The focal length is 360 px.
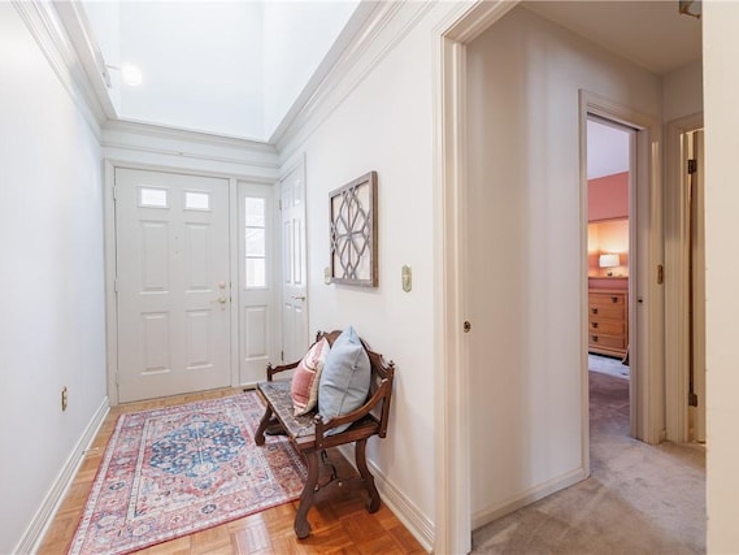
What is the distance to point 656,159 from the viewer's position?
7.70ft

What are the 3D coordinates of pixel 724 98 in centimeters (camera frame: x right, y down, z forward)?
(42, -21, 43)

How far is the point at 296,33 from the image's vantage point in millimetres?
2730

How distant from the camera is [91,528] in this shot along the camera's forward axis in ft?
5.53

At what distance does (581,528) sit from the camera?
1.63 metres

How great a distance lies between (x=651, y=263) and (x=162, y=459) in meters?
3.33

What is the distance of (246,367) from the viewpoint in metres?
3.70

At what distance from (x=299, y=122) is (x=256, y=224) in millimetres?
1228

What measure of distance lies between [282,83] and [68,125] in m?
1.58

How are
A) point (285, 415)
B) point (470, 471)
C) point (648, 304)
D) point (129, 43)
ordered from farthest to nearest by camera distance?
1. point (129, 43)
2. point (648, 304)
3. point (285, 415)
4. point (470, 471)

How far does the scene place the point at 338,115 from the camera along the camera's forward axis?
235cm

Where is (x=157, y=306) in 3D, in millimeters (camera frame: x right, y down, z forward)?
(-1939, 262, 3340)

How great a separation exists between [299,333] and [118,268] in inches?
66.0

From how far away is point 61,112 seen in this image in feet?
6.90

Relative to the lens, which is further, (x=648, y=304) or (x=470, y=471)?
(x=648, y=304)

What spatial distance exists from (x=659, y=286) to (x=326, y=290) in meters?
2.20

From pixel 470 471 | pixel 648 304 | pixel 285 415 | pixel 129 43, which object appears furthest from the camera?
pixel 129 43

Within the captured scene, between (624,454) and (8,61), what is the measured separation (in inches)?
144

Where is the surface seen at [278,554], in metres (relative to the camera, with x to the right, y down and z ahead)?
(-0.38, 1.15, 1.52)

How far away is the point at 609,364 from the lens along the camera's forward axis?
14.5ft

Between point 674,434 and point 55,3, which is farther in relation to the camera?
point 674,434

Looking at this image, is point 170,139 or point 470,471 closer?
point 470,471

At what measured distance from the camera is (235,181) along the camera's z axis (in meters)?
3.64
